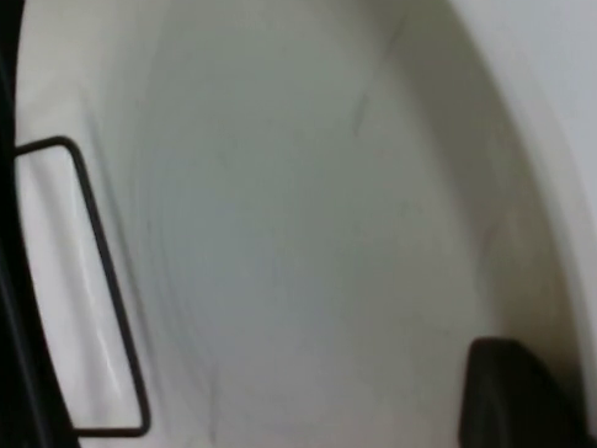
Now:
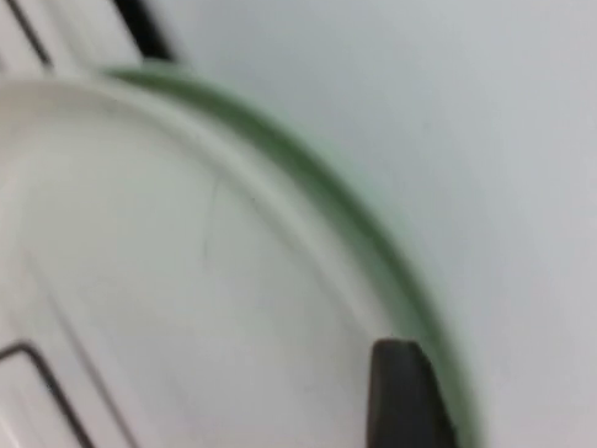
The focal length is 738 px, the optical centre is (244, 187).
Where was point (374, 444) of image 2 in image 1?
on the gripper
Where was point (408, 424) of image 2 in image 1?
on the gripper
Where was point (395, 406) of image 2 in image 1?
on the gripper
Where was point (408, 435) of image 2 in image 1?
on the gripper
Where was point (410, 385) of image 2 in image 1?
on the gripper
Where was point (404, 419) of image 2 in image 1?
on the gripper
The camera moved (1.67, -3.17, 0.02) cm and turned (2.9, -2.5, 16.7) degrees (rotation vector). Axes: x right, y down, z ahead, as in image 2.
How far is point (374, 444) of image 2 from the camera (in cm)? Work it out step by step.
Same point in image 1: it moves with the camera, so can't triangulate
Estimated depth: about 8.2 cm
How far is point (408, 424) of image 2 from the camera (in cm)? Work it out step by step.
Same point in image 1: it moves with the camera, so can't triangulate
Estimated depth: about 8.6 cm
